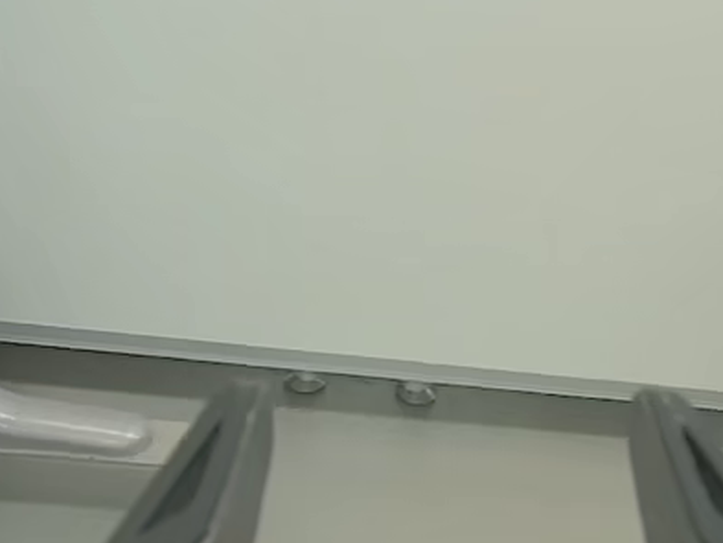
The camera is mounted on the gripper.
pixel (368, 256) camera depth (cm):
67.7
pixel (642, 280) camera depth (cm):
68.3
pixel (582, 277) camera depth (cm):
68.3
